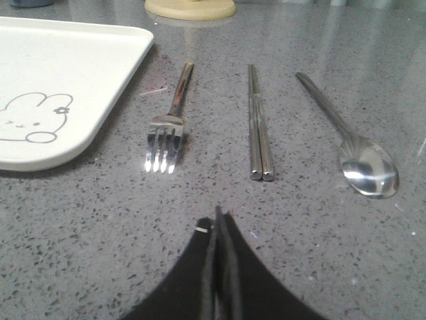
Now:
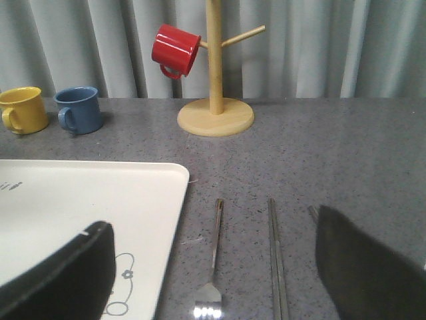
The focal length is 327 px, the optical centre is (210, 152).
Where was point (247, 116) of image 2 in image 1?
[228, 4]
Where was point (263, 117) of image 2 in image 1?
[245, 11]
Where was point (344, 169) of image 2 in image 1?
[336, 50]
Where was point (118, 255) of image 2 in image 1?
[51, 95]
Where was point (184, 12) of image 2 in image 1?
out of view
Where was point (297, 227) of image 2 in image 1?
[281, 88]
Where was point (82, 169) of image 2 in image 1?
[20, 29]
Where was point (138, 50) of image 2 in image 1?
out of view
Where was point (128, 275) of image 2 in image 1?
[62, 111]
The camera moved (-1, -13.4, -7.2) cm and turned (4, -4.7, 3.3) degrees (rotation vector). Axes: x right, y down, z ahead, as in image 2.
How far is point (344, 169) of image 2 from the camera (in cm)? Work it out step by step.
Same point in image 1: (336, 50)
Lens distortion: small
Without the rotation = (336, 50) rotated by (-4, 4.7, -3.3) degrees = (359, 64)
Disparity in y = 64 - 169 = -105 px
Pixels from centre = 64 - 152 = -88 px
Depth = (focal length · move down - pixels from centre · move ahead) / disparity = (327 · (-13.4) - (-88) · (-7.2)) / (-105) = (-4381.8 - 633.6) / (-105) = -5015.4 / (-105) = 47.8 cm
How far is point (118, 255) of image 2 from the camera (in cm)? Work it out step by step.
Same point in image 1: (51, 95)
Lens distortion: small
Without the rotation = (51, 95) rotated by (-4, 4.7, -3.3) degrees = (82, 128)
Disparity in y = 128 - 255 = -127 px
Pixels from centre = 128 - 152 = -24 px
Depth = (focal length · move down - pixels from centre · move ahead) / disparity = (327 · (-13.4) - (-24) · (-7.2)) / (-127) = (-4381.8 - 172.8) / (-127) = -4554.6 / (-127) = 35.9 cm
